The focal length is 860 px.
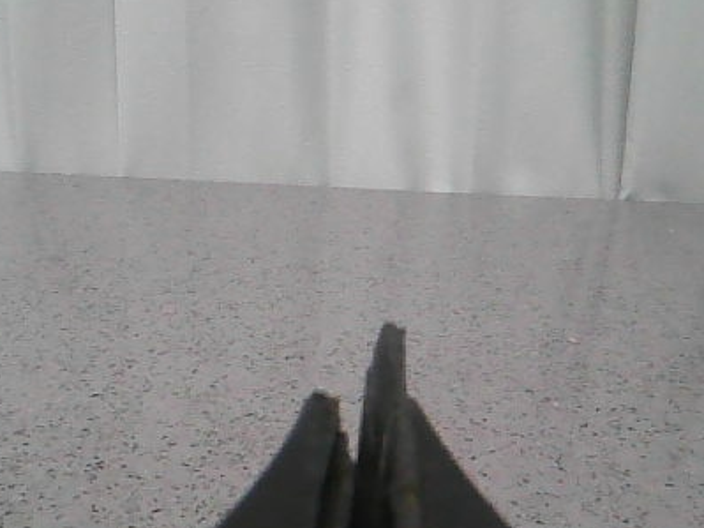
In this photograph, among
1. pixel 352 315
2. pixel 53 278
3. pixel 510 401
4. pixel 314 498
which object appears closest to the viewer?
pixel 314 498

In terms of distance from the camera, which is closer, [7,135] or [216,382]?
[216,382]

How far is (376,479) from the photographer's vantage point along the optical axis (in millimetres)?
106

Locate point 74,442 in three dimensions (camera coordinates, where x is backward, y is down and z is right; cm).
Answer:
(-33.6, 6.8, -10.6)

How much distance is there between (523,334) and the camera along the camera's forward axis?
45.6cm

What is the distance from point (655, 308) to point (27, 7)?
0.561 m

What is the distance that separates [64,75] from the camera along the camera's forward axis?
753 mm

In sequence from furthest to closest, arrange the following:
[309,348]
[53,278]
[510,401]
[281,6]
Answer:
1. [281,6]
2. [53,278]
3. [309,348]
4. [510,401]

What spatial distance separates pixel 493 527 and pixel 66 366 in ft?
1.142

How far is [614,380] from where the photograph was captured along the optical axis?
0.407 metres

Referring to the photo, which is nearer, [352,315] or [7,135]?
[352,315]

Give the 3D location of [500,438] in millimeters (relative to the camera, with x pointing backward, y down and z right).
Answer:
(-350, 71, 60)

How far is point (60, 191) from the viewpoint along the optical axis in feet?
2.366

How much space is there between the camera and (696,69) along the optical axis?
0.737 metres

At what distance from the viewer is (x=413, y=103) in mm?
757

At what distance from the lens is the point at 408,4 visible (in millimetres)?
732

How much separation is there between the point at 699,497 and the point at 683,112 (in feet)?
1.678

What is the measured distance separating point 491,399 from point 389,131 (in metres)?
0.423

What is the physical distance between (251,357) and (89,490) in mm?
123

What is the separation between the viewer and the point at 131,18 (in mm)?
737

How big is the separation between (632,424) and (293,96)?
1.564 ft

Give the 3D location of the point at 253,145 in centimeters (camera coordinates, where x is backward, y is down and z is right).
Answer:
(-77.0, -10.5, -8.8)

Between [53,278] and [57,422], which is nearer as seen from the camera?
[57,422]
